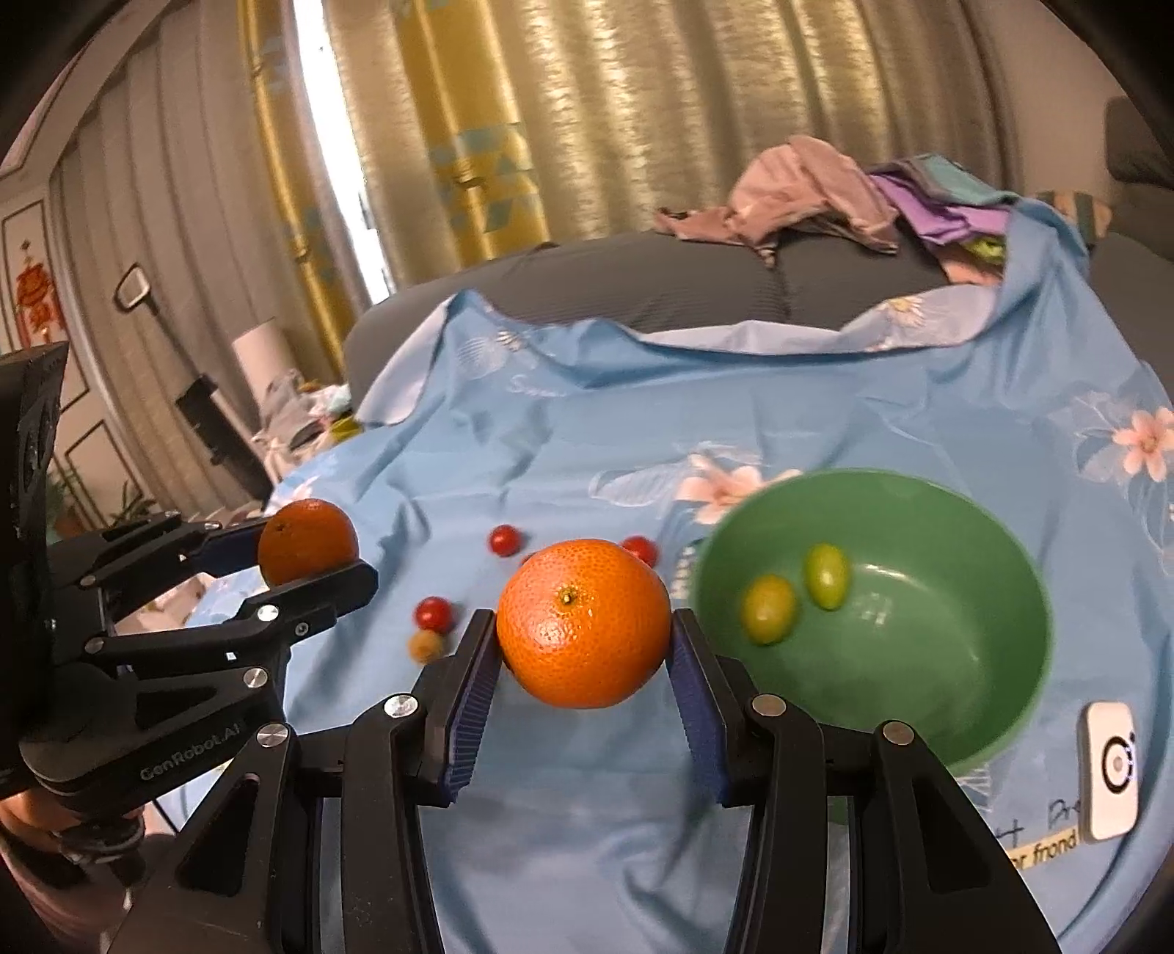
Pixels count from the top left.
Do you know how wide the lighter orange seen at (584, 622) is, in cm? I'd estimate 4.1 cm.
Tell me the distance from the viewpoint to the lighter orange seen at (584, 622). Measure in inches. Estimated at 3.8 in.
